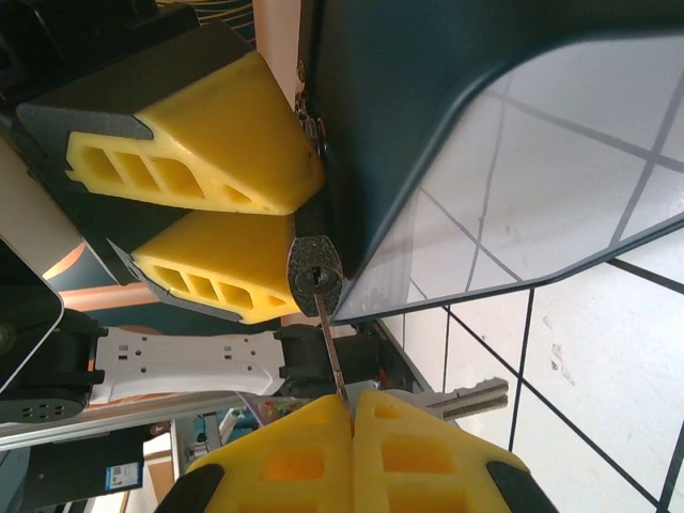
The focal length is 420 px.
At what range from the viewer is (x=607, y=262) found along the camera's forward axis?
0.198 meters

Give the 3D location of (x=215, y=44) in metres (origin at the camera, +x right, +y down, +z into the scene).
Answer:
(-0.032, -0.055, 0.106)

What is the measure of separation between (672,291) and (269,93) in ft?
0.571

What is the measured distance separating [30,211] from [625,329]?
0.242 m

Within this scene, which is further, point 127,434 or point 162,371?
point 127,434

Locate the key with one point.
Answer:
[330, 347]

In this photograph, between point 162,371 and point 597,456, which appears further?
point 162,371

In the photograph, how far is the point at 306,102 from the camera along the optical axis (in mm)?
129

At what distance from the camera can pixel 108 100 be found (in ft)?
0.303

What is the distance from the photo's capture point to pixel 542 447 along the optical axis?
262 millimetres

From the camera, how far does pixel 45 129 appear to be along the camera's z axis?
10.1 cm

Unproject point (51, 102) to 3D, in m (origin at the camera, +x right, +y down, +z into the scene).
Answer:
(-0.067, -0.036, 0.096)

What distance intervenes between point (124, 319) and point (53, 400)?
43.8cm

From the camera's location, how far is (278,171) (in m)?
0.093

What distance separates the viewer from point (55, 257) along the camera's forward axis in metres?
0.144

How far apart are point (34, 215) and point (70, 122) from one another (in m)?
0.055

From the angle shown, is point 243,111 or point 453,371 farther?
point 453,371

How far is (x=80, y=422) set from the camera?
803 millimetres
